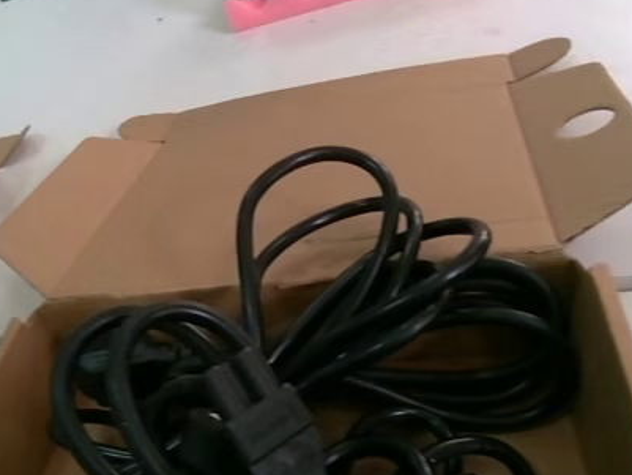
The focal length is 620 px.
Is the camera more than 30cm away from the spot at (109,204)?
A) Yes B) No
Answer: A) Yes
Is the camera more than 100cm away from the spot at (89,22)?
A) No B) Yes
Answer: A) No
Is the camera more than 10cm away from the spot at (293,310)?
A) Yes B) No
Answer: A) Yes
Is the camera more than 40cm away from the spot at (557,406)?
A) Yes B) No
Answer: B) No
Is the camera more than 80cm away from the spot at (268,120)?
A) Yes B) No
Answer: B) No
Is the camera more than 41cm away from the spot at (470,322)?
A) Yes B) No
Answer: B) No
